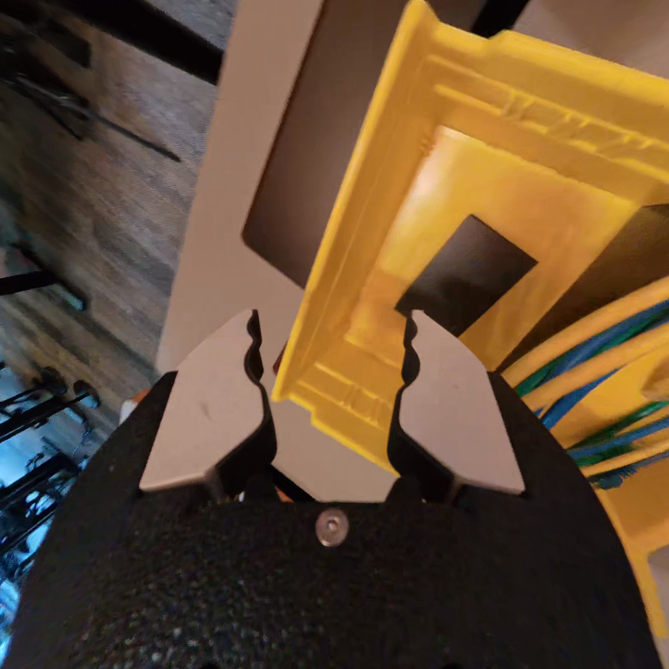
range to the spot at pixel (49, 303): 71.0 in
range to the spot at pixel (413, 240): 8.7 in
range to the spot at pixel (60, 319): 72.2 in
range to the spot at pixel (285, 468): 16.1 in
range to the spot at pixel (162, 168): 43.1 in
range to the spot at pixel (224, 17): 31.9 in
